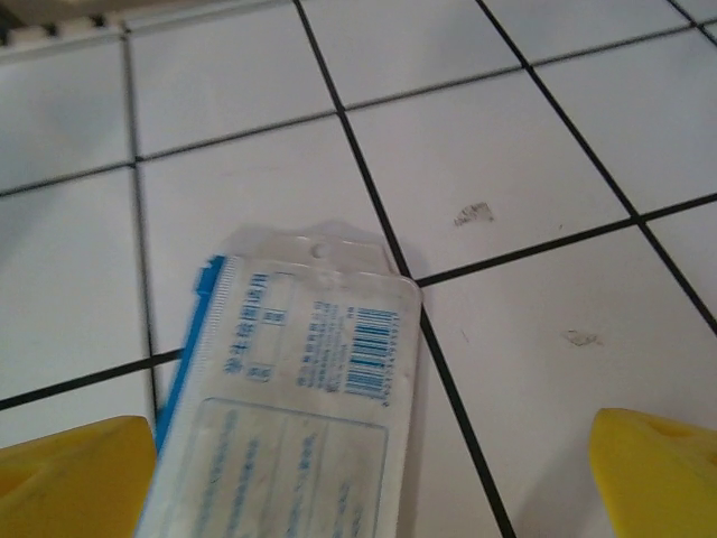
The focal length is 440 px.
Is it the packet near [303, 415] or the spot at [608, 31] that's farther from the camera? The spot at [608, 31].
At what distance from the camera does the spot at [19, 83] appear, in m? 0.235 metres.
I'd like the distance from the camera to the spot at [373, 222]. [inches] 7.3 inches.
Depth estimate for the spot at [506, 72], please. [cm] 22.5 centimetres.
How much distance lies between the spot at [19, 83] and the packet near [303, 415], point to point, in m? 0.237 metres.
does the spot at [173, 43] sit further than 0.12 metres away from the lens Yes.
